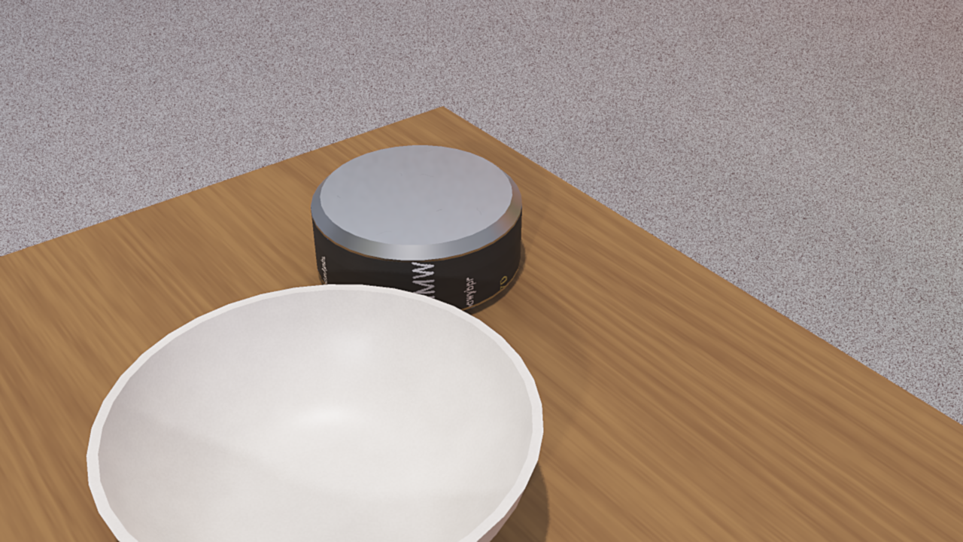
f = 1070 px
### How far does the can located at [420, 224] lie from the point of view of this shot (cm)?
41.0

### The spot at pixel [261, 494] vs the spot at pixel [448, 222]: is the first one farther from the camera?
No

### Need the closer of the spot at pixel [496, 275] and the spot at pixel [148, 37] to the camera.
spot at pixel [496, 275]

